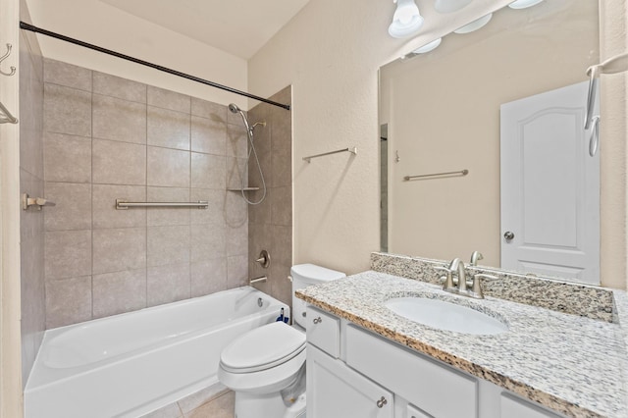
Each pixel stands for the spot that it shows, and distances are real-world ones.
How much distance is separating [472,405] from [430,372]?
0.32ft

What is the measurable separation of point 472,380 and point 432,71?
1.23 metres

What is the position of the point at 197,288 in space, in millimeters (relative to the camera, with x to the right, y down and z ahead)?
(-1046, 720, 2270)

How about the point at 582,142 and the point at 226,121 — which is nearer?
the point at 582,142

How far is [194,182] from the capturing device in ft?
7.36

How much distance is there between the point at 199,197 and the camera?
2.27 m

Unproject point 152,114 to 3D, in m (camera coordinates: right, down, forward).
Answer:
(-1.31, -0.77, 2.04)

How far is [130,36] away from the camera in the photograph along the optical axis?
6.41ft

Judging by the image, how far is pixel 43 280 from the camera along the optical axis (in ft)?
5.25

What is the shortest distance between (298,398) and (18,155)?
1700mm

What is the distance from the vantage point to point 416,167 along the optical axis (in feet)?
4.13

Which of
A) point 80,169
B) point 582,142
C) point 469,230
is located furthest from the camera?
point 80,169

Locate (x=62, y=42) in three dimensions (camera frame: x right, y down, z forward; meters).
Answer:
(-1.68, -1.11, 1.69)

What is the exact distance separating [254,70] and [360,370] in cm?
262

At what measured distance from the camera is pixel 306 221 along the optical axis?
188 centimetres

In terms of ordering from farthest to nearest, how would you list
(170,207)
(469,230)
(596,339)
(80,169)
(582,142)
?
(170,207) > (80,169) > (469,230) > (582,142) > (596,339)

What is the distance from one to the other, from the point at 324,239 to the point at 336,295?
777 millimetres

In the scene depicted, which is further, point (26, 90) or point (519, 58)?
point (26, 90)

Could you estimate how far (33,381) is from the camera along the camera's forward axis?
120cm

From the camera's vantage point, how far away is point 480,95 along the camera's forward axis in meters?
1.04

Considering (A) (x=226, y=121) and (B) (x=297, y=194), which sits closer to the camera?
(B) (x=297, y=194)

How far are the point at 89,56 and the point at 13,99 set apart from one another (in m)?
1.14

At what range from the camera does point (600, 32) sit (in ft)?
2.62
